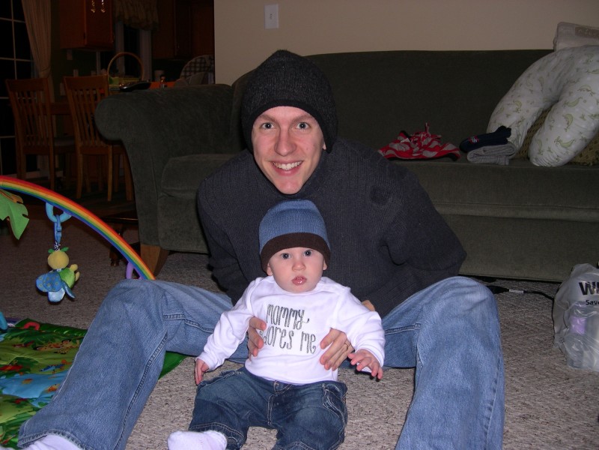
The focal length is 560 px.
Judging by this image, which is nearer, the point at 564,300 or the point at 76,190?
the point at 564,300

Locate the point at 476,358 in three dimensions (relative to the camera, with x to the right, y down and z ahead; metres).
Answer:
(0.32, 0.24, 1.00)

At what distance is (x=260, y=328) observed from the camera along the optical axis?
119 cm

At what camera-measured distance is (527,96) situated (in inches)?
95.4

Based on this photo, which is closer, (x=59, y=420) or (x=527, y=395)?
(x=59, y=420)

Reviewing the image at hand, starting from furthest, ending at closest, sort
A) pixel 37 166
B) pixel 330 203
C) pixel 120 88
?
pixel 37 166, pixel 120 88, pixel 330 203

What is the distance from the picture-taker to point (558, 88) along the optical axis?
231 centimetres

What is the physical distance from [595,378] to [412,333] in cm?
70

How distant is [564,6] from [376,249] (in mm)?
2322

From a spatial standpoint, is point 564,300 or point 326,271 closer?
point 326,271

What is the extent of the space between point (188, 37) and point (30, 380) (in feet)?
27.1

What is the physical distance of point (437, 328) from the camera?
3.57ft

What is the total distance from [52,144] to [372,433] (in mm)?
4815

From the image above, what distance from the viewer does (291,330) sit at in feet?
3.82

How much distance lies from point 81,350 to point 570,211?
65.6 inches

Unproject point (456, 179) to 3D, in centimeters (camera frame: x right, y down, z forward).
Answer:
(58, -17, 204)

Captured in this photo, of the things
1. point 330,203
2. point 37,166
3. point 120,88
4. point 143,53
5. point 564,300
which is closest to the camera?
point 330,203

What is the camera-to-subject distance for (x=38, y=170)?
6.50 meters

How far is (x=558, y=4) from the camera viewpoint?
2883 mm

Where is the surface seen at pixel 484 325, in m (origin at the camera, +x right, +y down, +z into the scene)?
(0.35, 0.19, 1.06)

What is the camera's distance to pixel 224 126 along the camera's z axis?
112 inches

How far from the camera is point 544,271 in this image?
2053mm

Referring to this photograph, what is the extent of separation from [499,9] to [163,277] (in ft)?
7.30
